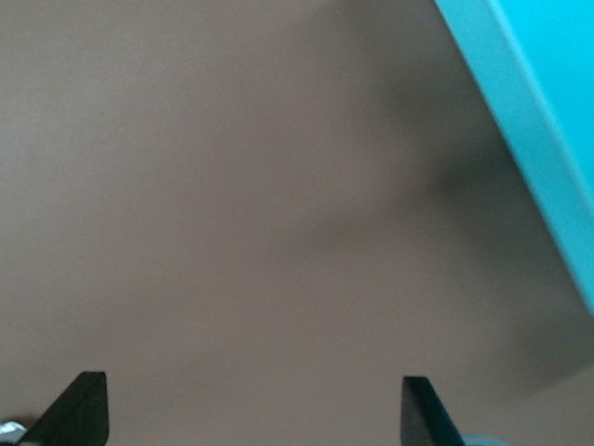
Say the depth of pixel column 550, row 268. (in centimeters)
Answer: Around 37.2 centimeters
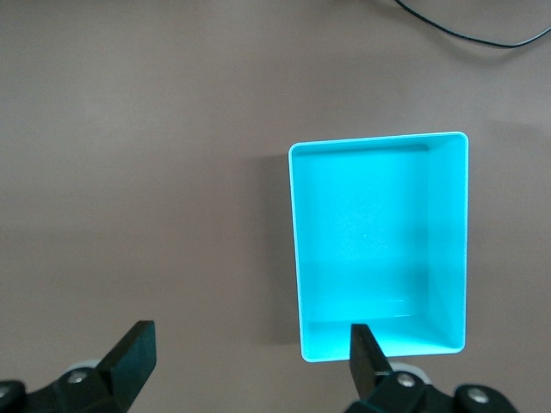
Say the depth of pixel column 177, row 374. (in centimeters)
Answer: Around 60.6 centimeters
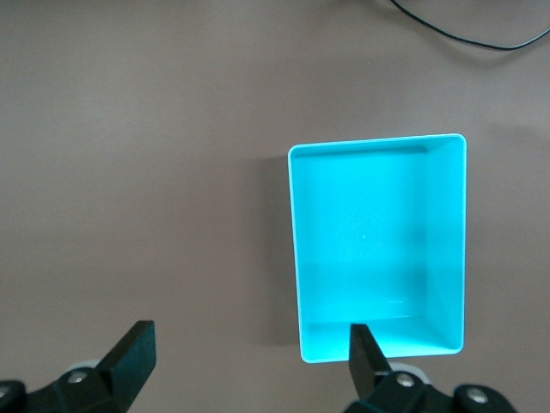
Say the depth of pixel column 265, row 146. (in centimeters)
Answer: Around 54.6 centimeters
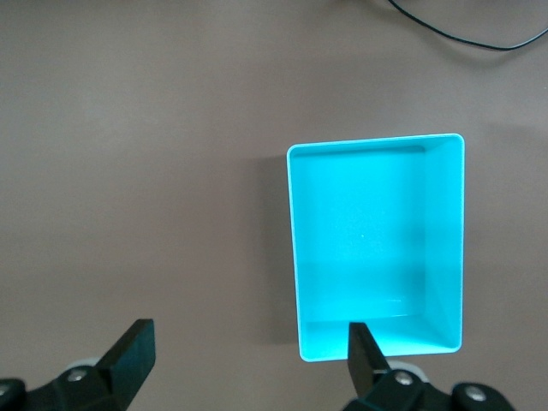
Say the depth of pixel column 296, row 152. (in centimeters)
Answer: Around 50.7 centimeters
